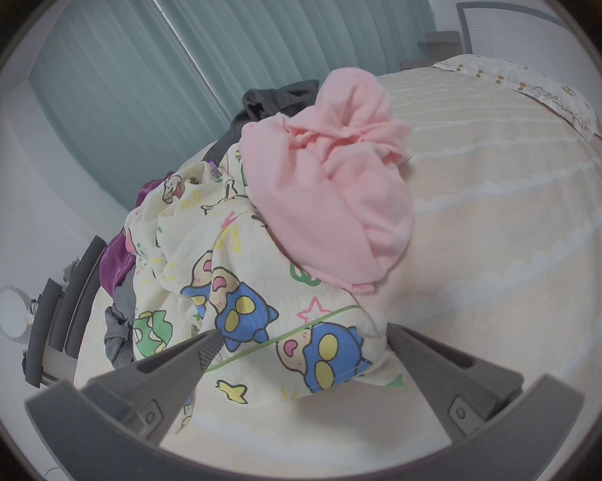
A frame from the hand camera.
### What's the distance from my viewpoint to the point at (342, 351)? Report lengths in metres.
Depth: 0.08 m.

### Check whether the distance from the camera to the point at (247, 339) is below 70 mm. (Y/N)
N

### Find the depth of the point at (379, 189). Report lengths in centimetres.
That's 9 cm.

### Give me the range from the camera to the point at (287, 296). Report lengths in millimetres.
92 mm.

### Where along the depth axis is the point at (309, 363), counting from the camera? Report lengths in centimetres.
Somewhere near 8 cm.

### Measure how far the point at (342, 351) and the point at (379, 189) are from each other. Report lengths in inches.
It's about 4 in.

